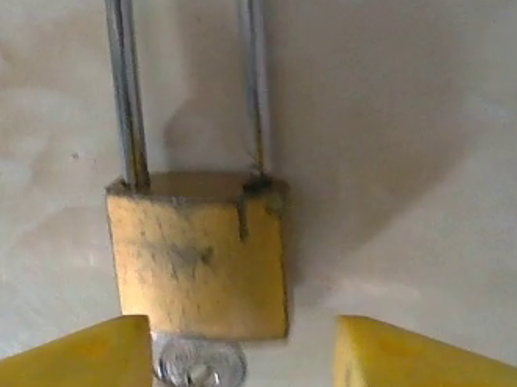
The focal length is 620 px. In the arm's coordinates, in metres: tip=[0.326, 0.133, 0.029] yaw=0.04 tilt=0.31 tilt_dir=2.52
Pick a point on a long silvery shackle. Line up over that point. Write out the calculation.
Long silvery shackle: pixel (259, 105)
Going straight down, the gripper lands at: (250, 327)
Error right in the picture ≈ -0.002 m
Error up in the picture ≈ 0.033 m
Picture right, in the arm's axes = (cos(yaw), sin(yaw)) = (cos(0.04), sin(0.04)) = (0.999, 0.040)
Picture up, in the arm's axes = (-sin(yaw), cos(yaw)) = (-0.040, 0.999)
Move = error right × picture right + error up × picture up = -0.002 × (0.999, 0.040) + 0.033 × (-0.040, 0.999) = (-0.003, 0.033) m
New position = tip + move = (0.326, 0.133) + (-0.003, 0.033) = (0.323, 0.166) m
Distance to move = √((-0.003)² + 0.033²) = 0.033 m
Lined up before moving (within 0.02 m)? 0.033 ≥ 0.02, so no
